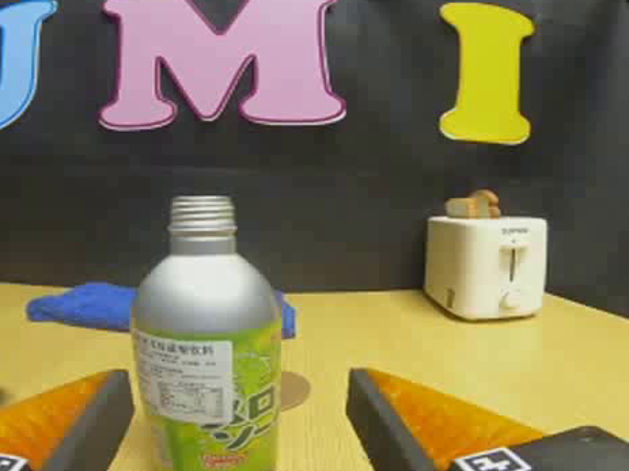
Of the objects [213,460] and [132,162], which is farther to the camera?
[132,162]

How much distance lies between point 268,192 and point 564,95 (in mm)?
562

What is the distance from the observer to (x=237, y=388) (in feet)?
0.55

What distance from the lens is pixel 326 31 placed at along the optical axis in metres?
0.59

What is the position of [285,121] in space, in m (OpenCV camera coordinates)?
(-0.039, -0.193, 0.623)

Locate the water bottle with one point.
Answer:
[205,359]

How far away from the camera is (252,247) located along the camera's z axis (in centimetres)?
68.0

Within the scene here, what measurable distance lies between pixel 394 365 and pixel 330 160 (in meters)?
0.37

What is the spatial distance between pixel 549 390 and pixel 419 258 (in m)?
0.42

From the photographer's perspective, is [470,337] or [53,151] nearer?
[470,337]

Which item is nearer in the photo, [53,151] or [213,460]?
[213,460]

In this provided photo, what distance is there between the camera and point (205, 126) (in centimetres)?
61.3

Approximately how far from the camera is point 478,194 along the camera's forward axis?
612 millimetres

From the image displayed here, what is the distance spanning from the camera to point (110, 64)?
56.1 centimetres

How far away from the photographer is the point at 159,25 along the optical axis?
55.0 cm

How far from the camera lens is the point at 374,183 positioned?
0.67 m

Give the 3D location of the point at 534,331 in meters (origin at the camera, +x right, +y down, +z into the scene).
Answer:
(0.283, 0.137, 0.483)

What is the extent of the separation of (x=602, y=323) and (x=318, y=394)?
16.31 inches
